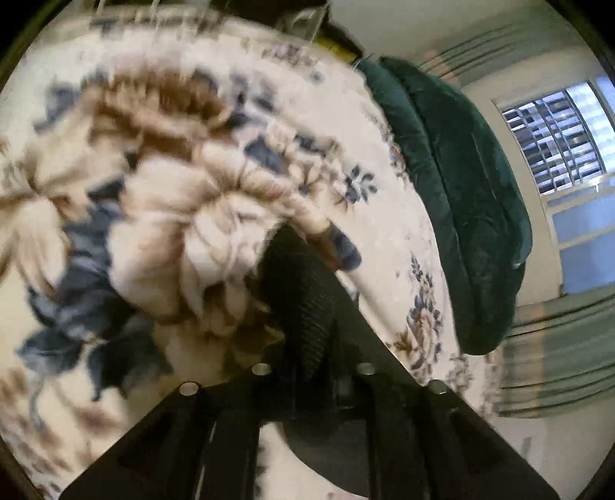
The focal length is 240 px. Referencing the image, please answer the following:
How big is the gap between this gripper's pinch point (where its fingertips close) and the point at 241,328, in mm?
63

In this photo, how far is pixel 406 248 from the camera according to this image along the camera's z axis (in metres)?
0.36

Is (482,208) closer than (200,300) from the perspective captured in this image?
No

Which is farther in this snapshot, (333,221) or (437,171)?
(437,171)

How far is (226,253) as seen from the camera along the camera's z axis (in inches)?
6.40

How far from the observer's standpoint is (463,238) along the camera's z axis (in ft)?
1.62

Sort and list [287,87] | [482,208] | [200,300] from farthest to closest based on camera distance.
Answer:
[482,208] → [287,87] → [200,300]

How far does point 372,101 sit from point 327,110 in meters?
0.29

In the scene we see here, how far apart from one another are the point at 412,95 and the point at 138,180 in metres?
0.72

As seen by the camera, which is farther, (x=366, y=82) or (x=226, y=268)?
(x=366, y=82)

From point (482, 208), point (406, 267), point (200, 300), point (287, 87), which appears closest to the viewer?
point (200, 300)

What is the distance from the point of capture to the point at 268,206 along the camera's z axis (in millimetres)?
199

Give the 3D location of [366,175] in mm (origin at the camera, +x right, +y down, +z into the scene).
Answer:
(88, -127, 335)

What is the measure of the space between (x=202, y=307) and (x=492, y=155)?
93.0cm

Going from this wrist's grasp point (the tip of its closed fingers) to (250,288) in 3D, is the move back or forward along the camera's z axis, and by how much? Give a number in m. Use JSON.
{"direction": "forward", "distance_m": 0.043}

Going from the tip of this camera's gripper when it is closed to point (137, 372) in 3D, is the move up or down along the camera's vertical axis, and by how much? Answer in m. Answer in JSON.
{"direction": "down", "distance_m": 0.037}

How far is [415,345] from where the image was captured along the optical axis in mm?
319

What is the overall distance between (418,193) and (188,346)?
1.800ft

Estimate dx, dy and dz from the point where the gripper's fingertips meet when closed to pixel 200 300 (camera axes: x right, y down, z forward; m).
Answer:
(-0.075, -0.006, 0.018)

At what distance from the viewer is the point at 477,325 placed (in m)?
0.46

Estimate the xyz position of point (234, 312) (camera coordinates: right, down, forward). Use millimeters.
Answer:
(-55, 39, 163)

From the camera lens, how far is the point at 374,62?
22.23 inches

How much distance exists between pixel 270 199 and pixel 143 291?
13.0 cm

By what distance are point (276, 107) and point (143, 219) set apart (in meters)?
0.21

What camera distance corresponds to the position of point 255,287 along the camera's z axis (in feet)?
0.58

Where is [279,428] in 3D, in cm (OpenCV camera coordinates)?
(-2.4, 13.6, 15.3)

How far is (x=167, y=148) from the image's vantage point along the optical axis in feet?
0.49
